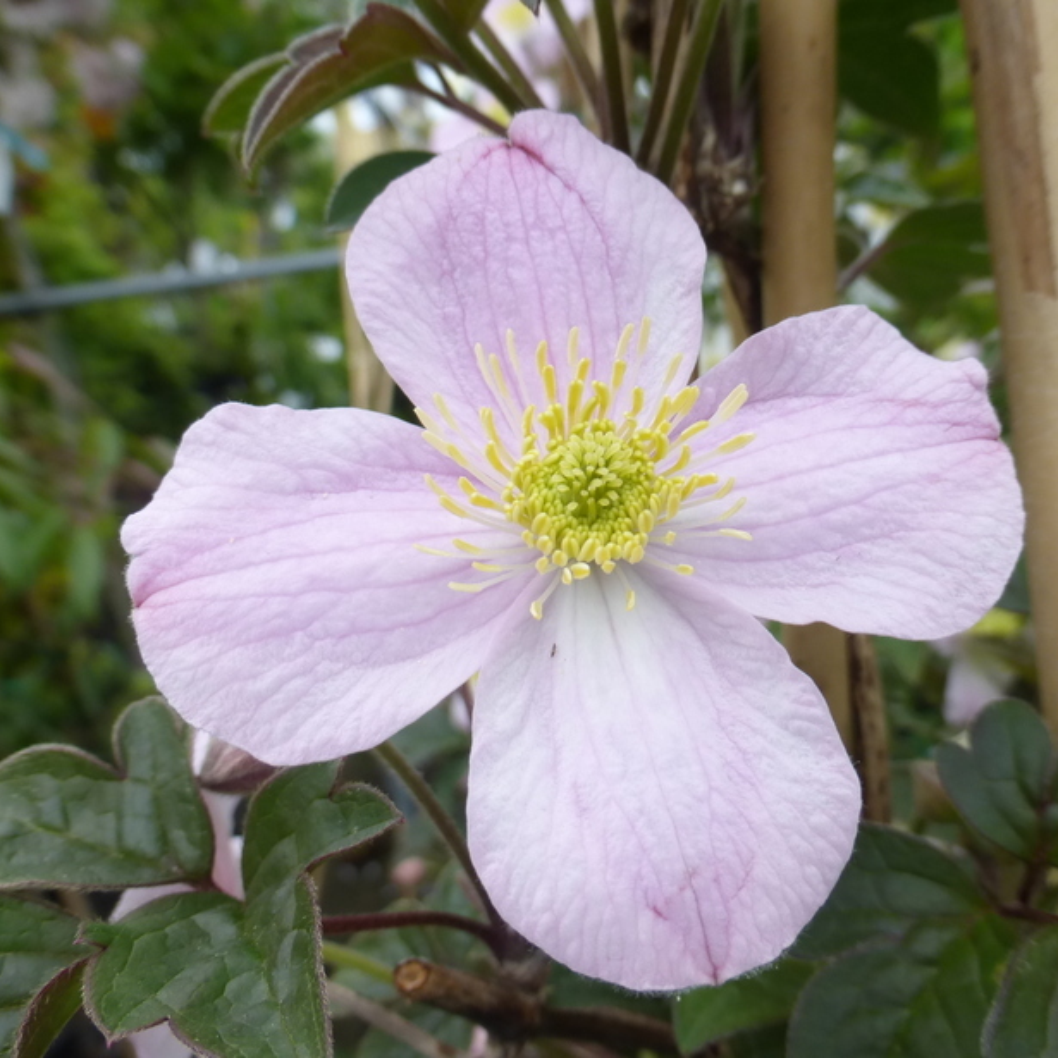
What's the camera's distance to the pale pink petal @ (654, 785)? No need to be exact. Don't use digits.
Nine centimetres

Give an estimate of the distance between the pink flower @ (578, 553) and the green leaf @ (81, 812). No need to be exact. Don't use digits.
Five centimetres

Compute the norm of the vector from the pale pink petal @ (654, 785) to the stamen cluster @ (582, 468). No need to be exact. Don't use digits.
Three centimetres

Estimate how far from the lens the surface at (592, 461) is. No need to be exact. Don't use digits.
Eleven centimetres

